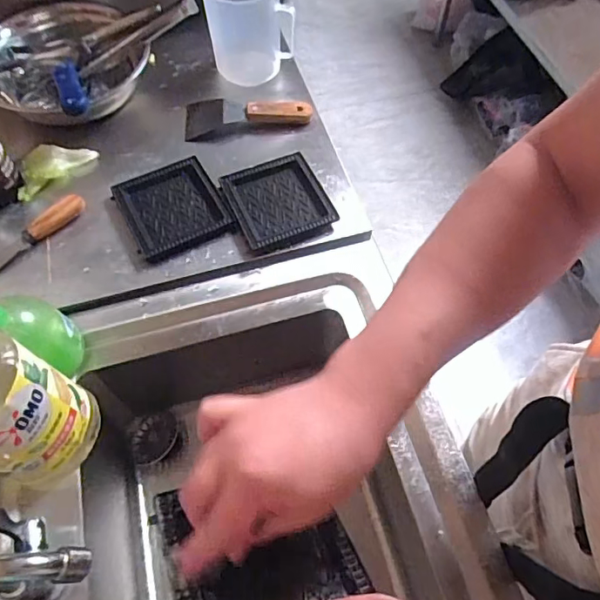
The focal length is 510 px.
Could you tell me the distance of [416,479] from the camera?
1.776ft

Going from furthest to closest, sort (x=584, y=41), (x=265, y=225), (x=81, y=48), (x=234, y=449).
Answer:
(x=584, y=41) > (x=81, y=48) > (x=265, y=225) > (x=234, y=449)

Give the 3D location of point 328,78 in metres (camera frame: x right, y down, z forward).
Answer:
(0.135, -1.030, 2.329)

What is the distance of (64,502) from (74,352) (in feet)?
0.519

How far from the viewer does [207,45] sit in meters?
0.899

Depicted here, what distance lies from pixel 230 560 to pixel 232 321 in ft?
1.163

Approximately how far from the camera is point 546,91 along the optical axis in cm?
182.7

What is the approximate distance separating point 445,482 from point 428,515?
38 mm

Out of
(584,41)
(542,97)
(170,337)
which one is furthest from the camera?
(542,97)

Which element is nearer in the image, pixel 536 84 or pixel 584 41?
pixel 584 41

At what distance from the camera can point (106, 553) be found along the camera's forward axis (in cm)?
61.2

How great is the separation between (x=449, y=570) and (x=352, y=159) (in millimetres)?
1719

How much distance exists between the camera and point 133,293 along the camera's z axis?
2.137ft

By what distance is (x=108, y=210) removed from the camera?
0.704 metres

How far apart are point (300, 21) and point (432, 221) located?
4.218 ft

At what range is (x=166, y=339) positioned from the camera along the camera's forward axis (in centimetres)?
62.9

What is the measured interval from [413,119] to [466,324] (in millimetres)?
2006

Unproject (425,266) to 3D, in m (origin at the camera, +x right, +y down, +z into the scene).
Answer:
(0.087, -0.023, 0.349)

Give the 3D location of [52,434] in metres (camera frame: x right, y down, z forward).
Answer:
(-0.229, 0.125, 0.491)

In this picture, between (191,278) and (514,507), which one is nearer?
(514,507)

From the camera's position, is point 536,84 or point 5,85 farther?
point 536,84

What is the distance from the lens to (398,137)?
2.089m

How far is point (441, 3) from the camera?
2376mm
